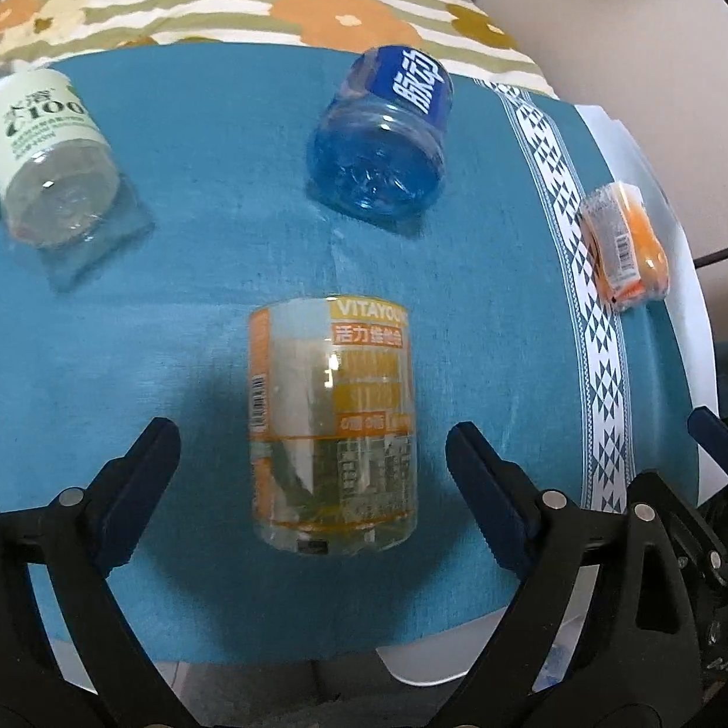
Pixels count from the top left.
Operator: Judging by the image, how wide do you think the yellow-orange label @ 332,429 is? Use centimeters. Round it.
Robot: about 5 centimeters
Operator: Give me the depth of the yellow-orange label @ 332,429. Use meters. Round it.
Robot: about 0.10 meters
